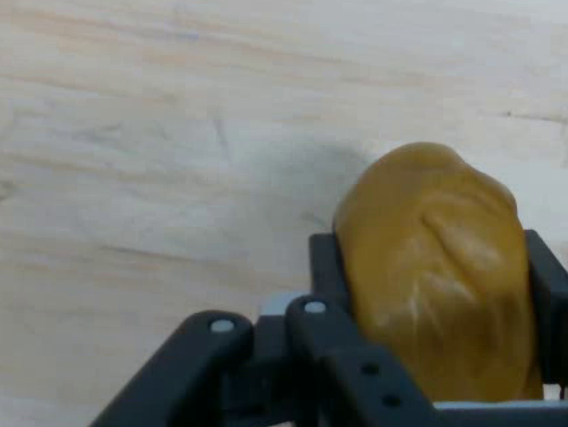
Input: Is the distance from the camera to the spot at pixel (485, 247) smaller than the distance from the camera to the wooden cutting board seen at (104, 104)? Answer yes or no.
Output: yes
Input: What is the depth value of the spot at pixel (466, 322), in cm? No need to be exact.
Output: I'd say 17 centimetres.
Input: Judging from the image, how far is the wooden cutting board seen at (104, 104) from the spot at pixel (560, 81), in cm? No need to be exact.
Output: It comes to 15 centimetres.
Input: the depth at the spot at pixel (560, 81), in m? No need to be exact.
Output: Somewhere near 0.27 metres.
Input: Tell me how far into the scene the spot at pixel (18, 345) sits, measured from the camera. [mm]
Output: Roughly 255 millimetres.
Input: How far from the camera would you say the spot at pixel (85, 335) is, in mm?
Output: I'd estimate 256 millimetres.
